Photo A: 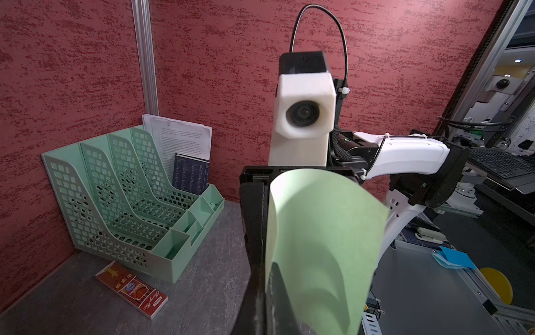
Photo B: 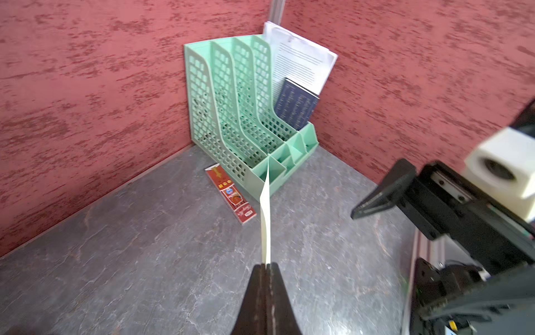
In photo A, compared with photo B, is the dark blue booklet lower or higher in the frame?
Lower.
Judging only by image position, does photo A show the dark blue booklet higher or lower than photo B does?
Lower.
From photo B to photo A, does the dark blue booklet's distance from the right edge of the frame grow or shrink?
Grow.
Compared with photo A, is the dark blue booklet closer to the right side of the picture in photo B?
Yes.
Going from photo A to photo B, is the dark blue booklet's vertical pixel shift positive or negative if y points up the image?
Positive.
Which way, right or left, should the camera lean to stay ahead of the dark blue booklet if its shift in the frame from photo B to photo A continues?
Left.
